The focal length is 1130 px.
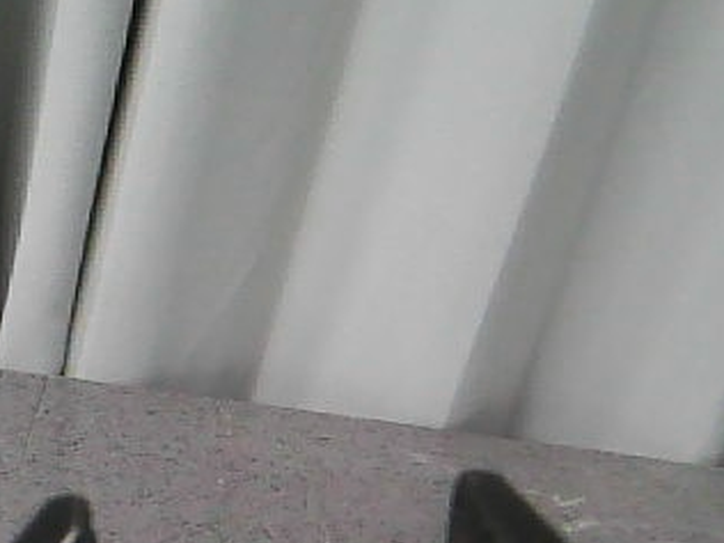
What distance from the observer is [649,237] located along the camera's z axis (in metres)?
0.679

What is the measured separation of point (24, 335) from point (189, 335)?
0.318 feet

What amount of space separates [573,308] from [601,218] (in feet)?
0.198

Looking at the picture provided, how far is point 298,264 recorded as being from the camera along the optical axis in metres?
0.681

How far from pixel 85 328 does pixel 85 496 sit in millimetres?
114

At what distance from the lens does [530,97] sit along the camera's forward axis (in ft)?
1.988

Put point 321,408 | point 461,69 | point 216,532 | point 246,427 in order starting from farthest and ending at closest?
point 321,408 > point 246,427 > point 461,69 > point 216,532

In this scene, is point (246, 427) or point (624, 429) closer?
point (246, 427)

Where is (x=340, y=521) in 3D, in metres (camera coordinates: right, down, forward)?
(-0.012, 0.132, 0.597)

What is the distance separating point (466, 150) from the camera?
2.051 ft

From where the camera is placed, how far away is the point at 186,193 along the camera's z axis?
0.613 meters

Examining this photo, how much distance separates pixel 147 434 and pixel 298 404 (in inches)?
4.86

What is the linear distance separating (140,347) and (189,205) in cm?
9.7

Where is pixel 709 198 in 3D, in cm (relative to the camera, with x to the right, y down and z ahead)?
(19.6, -4.2, 66.3)

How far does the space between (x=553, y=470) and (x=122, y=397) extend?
10.15 inches

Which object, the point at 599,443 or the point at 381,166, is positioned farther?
the point at 599,443

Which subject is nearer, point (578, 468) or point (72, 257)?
point (72, 257)

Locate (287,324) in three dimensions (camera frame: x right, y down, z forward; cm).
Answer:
(-4.6, 3.3, 69.8)

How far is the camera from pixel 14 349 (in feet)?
2.119

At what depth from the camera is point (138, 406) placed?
0.644 meters

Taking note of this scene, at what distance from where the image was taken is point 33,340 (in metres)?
0.643

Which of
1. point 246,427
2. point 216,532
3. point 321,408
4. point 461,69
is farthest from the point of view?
point 321,408

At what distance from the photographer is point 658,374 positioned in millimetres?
711
